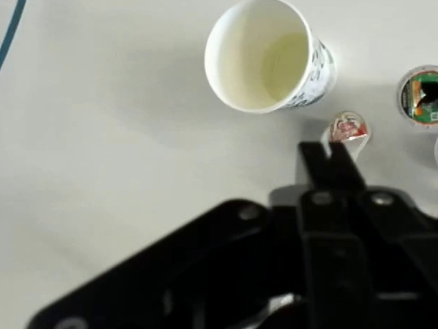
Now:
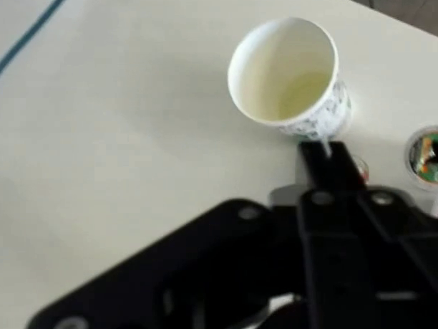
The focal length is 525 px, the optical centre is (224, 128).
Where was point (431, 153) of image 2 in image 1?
[422, 94]
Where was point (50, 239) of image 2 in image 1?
[80, 250]
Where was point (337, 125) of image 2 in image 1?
[324, 86]
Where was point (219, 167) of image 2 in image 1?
[220, 147]
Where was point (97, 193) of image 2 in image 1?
[111, 197]
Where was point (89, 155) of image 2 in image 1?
[92, 162]
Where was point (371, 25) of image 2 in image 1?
out of view
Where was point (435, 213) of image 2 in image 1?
out of view
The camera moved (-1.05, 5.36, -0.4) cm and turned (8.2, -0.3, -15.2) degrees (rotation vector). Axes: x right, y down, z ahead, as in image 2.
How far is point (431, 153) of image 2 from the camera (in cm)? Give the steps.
Match in image 1: (422, 94)
Lens distortion: small
Without the rotation = (422, 94) rotated by (-8.2, 0.3, 15.2) degrees = (419, 223)
Parallax in y = 223 - 153 = 70 px
Pixels from centre = 223 - 128 = 95 px
Depth = (focal length · move down - pixels from centre · move ahead) / parallax = (525 · 5.36 - 95 · (-0.4)) / 70 = (2814 - (-38)) / 70 = 2852 / 70 = 40.7 cm
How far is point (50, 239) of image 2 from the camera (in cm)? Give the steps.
Match in image 1: (80, 250)
Lens distortion: small
Without the rotation = (80, 250) rotated by (-8.2, 0.3, 15.2) degrees = (39, 287)
Parallax in y = 287 - 239 = 48 px
Pixels from centre = 287 - 128 = 159 px
Depth = (focal length · move down - pixels from centre · move ahead) / parallax = (525 · 5.36 - 159 · (-0.4)) / 48 = (2814 - (-63.6)) / 48 = 2877.6 / 48 = 59.9 cm
